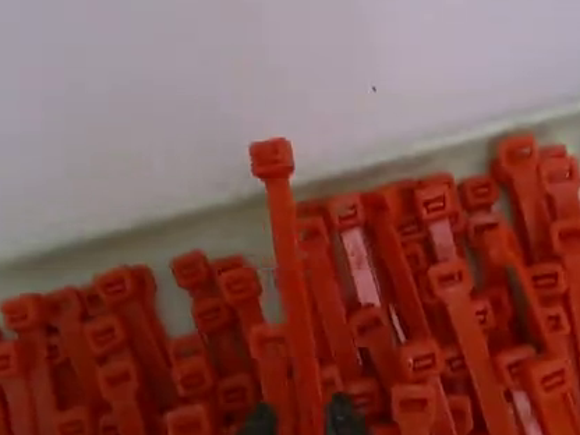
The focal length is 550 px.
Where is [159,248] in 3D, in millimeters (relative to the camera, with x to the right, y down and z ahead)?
(-35, 8, 145)

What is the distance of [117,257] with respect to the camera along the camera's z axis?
14.5 centimetres

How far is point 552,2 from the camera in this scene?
0.164 m

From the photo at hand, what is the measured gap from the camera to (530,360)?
0.117 metres

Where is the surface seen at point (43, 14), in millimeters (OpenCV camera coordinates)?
(-76, -63, 169)

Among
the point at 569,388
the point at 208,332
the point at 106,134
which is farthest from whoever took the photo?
the point at 106,134

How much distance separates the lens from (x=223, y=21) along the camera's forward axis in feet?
0.546

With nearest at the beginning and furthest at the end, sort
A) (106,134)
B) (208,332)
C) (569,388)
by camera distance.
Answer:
(569,388)
(208,332)
(106,134)

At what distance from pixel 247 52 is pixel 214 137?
0.028 metres

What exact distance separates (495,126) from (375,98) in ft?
0.116

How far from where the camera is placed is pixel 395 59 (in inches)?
6.38

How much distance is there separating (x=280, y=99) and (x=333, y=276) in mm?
58

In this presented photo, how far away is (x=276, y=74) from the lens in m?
0.163

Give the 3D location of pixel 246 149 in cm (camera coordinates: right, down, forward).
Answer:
(-1.3, -2.0, 15.8)

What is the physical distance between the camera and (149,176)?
158 mm

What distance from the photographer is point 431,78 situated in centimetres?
16.0

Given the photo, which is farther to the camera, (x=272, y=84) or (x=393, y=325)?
(x=272, y=84)

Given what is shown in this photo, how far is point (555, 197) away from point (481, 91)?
42 mm

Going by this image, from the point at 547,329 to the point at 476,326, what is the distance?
0.054 feet

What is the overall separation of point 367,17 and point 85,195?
9.9 cm

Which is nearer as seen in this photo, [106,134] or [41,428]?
[41,428]

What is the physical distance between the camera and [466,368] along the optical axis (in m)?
0.126

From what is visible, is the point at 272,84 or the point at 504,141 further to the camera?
the point at 272,84
